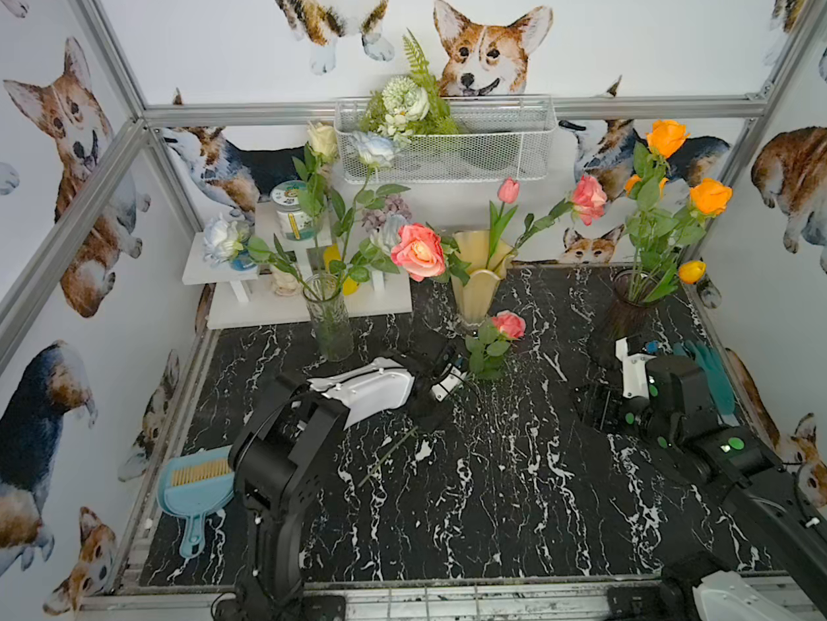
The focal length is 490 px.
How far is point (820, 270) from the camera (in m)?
0.86
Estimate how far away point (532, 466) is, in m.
0.92
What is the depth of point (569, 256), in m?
1.27
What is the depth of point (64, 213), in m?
0.74
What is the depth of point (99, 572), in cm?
82.5
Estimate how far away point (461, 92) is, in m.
0.94
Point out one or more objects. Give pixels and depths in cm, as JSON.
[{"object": "orange tulip", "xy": [690, 273], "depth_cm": 80.7}, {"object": "pink tulip", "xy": [507, 191], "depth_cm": 90.5}, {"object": "white tiered shelf", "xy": [294, 270], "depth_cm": 91.6}, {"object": "clear ribbed glass vase", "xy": [334, 337], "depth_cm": 101.1}, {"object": "small glass jar under shelf", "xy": [280, 284], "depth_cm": 117.4}, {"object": "green fern white flower bouquet", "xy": [411, 105], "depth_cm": 78.9}]
